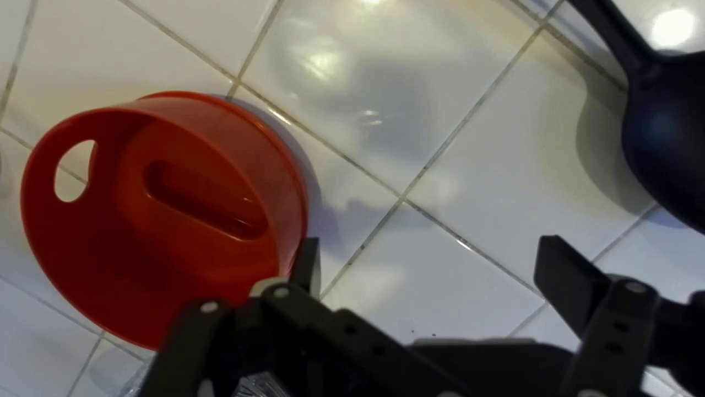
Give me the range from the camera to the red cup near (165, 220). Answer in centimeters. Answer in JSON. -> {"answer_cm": 24}
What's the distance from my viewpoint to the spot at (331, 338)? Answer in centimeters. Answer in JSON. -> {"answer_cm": 9}
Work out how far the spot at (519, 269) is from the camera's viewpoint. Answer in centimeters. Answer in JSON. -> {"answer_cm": 24}
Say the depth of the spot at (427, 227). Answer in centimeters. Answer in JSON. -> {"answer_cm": 24}
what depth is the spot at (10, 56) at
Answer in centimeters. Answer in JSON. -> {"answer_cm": 23}
